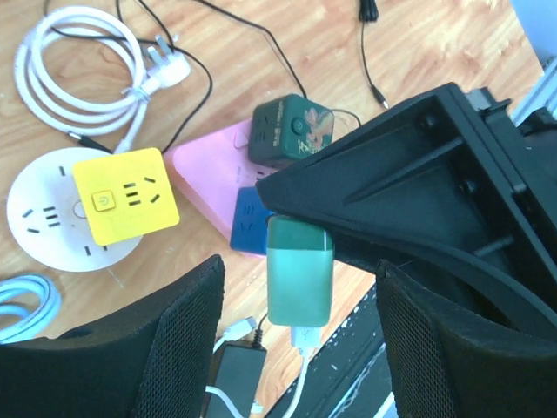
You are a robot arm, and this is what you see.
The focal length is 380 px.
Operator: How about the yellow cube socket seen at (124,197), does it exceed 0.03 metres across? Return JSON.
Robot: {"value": true}
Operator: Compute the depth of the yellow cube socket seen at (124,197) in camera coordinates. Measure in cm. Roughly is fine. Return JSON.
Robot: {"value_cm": 26}
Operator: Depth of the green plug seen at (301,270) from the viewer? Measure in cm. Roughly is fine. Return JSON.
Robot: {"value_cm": 15}
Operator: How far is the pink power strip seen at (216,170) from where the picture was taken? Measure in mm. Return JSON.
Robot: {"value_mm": 337}
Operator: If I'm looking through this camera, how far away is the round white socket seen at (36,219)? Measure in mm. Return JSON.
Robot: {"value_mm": 285}
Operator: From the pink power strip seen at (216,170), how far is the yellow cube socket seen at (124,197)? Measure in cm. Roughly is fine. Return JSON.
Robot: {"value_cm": 9}
